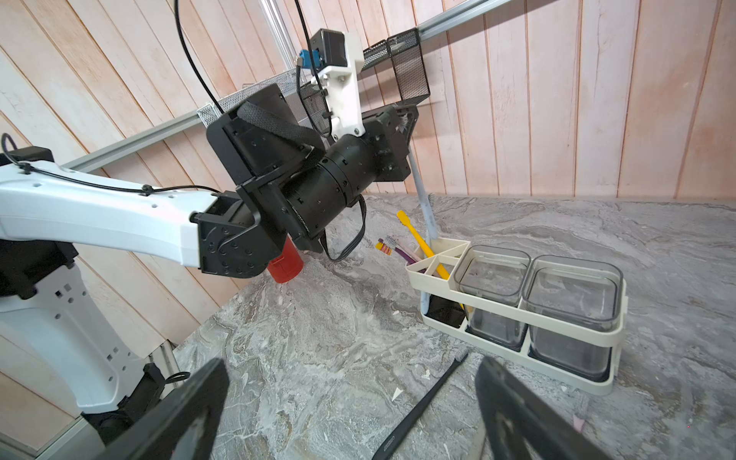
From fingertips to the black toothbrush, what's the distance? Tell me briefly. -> About 30.4 cm straight-line.
